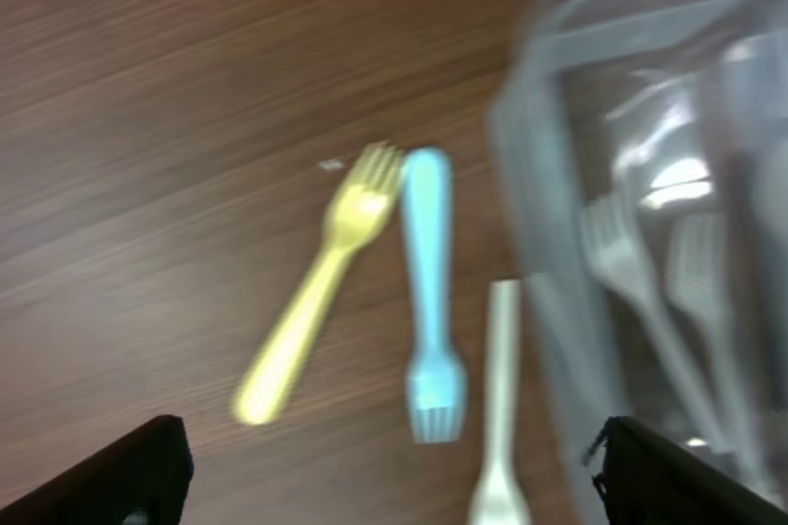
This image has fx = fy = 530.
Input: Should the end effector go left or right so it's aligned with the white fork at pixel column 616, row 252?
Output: Right.
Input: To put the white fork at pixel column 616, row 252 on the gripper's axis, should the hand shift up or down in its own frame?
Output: Down.
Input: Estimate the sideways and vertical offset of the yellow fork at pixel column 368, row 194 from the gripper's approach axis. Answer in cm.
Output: 1.5 cm left and 2.1 cm down.
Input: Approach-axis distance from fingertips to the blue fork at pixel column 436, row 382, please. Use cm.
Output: 15.4 cm.
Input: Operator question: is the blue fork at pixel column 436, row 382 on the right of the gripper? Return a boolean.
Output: True
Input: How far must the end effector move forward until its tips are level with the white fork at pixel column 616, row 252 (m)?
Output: 0.190 m.
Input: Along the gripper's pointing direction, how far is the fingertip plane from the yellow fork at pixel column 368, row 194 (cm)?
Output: 19.1 cm.
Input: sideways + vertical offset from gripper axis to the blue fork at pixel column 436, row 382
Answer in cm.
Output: 2.1 cm right and 11.5 cm down.
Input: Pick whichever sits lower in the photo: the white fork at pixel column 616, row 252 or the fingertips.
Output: The fingertips.
